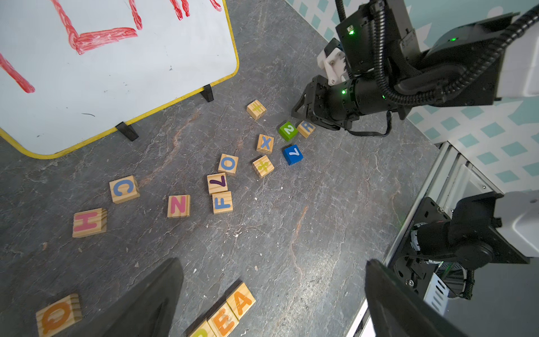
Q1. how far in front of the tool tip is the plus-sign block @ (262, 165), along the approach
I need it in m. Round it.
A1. approx. 0.24 metres

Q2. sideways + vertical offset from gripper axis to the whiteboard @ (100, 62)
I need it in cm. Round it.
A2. left by 23 centimetres, then up by 9 centimetres

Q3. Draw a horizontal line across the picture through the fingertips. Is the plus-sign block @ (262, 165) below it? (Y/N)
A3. N

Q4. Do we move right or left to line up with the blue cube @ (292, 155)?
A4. right

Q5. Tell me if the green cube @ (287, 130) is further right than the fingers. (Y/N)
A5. Y

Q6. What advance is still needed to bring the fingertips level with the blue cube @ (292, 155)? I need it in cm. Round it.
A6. approx. 27 centimetres

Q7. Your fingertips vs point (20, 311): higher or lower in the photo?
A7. higher

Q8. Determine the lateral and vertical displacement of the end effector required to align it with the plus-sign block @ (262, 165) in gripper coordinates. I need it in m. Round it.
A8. left by 0.02 metres, then down by 0.07 metres

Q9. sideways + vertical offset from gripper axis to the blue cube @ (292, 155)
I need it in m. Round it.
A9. right by 0.04 metres, then down by 0.07 metres

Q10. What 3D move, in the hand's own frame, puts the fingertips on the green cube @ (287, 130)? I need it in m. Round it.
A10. right by 0.03 metres, then down by 0.03 metres, then forward by 0.31 metres

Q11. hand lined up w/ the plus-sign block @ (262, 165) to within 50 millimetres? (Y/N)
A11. N

